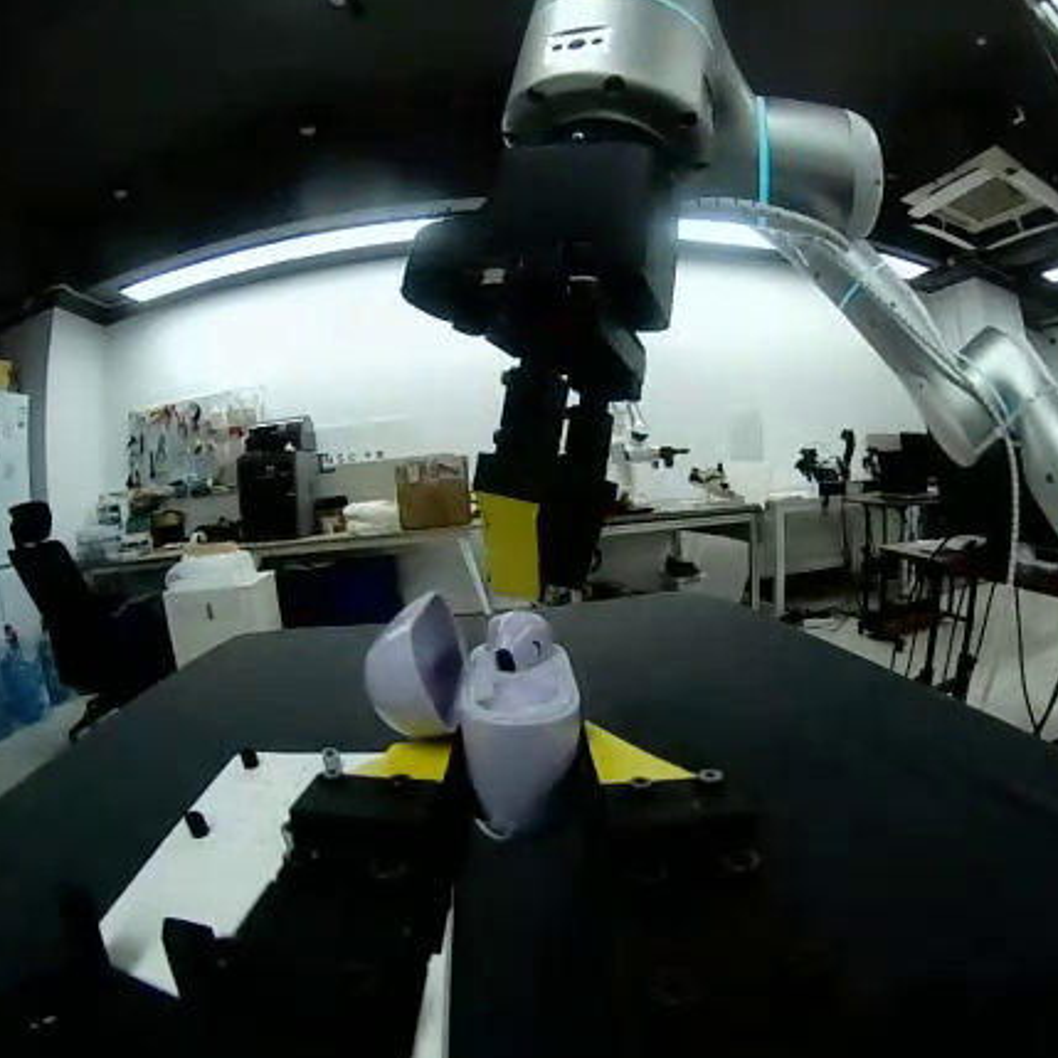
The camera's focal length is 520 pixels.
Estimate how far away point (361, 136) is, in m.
2.38
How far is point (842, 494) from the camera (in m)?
2.59
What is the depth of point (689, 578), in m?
2.99
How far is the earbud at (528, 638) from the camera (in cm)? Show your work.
Physical size ≈ 1.4 cm
Edge pixels: (489, 646), (550, 634)
Apparent size = √((550 − 489)² + (646 − 634)²) = 62 px
Distance from the camera = focal length × physical size / apparent size = 520 × 1.4 / 62 = 11.7 cm
